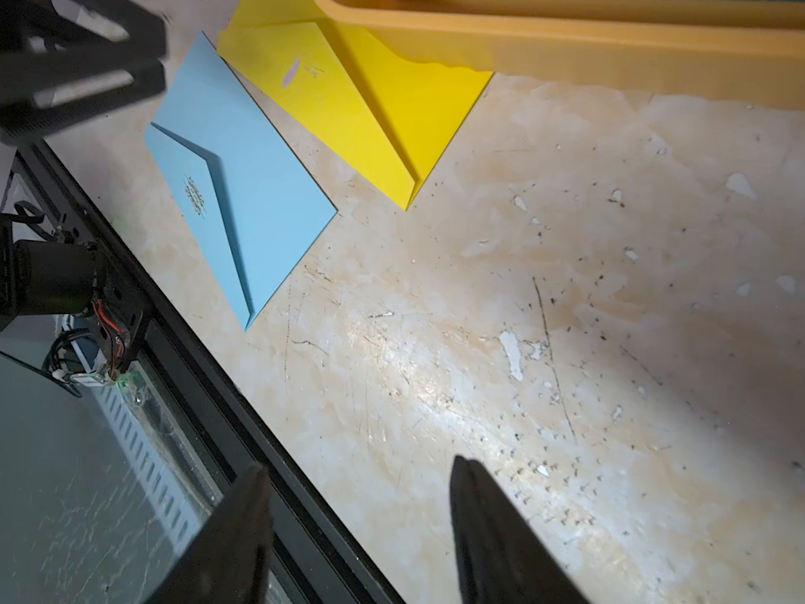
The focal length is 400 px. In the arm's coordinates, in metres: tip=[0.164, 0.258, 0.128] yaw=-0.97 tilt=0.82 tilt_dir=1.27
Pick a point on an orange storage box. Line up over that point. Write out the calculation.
Orange storage box: at (801, 56)
Spot straight below the gripper: (497, 402)
Error right in the picture: about 0.094 m
Error up in the picture: about 0.095 m
Picture right, in the arm's axes = (cos(yaw), sin(yaw)) = (cos(-0.97), sin(-0.97)) = (0.565, -0.825)
Picture up, in the arm's axes = (-sin(yaw), cos(yaw)) = (0.825, 0.565)
Move = error right * picture right + error up * picture up = 0.094 * (0.565, -0.825) + 0.095 * (0.825, 0.565) = (0.131, -0.024) m
New position = tip + move = (0.164, 0.258) + (0.131, -0.024) = (0.295, 0.234) m
Distance to move = sqrt(0.131^2 + (-0.024)^2) = 0.133 m
Lined up to begin with (within 0.02 m)? 0.133 >= 0.02, so no
